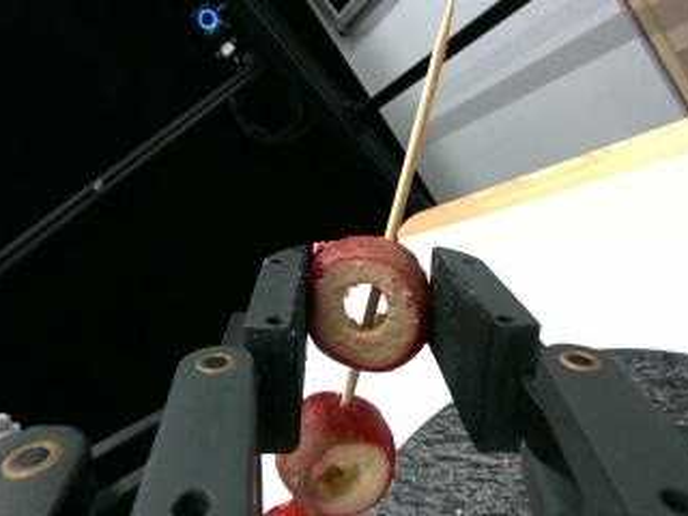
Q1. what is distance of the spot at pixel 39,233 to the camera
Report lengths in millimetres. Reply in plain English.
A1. The distance between the lens and the spot at pixel 39,233 is 1051 millimetres.

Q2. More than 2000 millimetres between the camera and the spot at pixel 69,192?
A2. No.

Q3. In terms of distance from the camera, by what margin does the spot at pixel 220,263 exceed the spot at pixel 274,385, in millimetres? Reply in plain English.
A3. The depth of the spot at pixel 220,263 minus the depth of the spot at pixel 274,385 comes out to 1272 millimetres.

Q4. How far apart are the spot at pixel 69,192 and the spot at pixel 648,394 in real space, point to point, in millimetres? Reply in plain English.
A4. Straight-line distance, the spot at pixel 69,192 to the spot at pixel 648,394: 1248 millimetres.

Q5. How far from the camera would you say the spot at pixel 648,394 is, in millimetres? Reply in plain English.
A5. The distance from the camera to the spot at pixel 648,394 comes out to 189 millimetres.

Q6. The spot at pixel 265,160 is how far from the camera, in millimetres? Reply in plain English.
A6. The z-distance from the camera to the spot at pixel 265,160 is 1473 millimetres.

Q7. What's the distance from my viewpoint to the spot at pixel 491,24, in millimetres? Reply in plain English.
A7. In this image, the depth of the spot at pixel 491,24 is roughly 1106 millimetres.

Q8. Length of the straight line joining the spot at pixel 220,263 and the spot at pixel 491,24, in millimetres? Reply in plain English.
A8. The direct distance between the spot at pixel 220,263 and the spot at pixel 491,24 works out to 935 millimetres.

